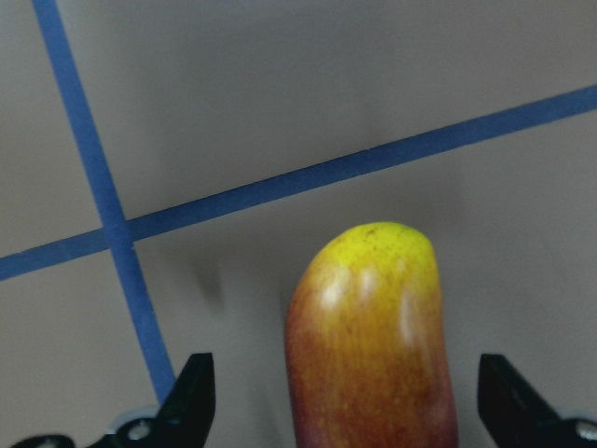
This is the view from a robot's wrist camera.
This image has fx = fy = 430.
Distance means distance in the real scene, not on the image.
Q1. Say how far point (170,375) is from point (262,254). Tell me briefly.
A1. Estimated: 6.7 centimetres.

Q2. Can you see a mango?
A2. Yep.

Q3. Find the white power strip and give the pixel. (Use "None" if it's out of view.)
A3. None

